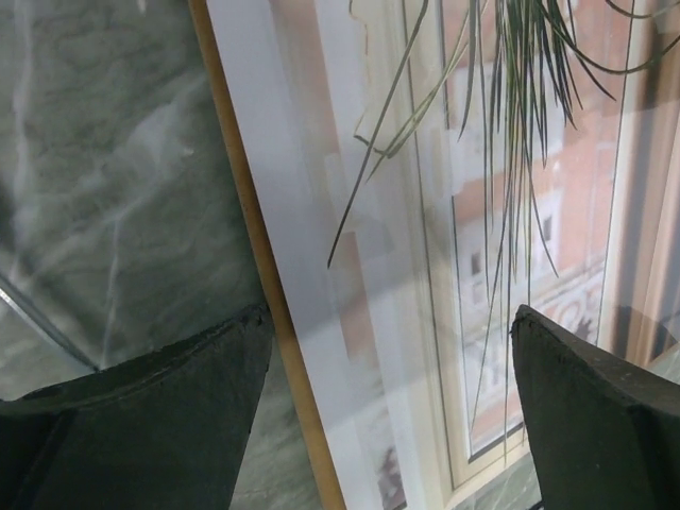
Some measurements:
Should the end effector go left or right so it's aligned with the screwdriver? Left
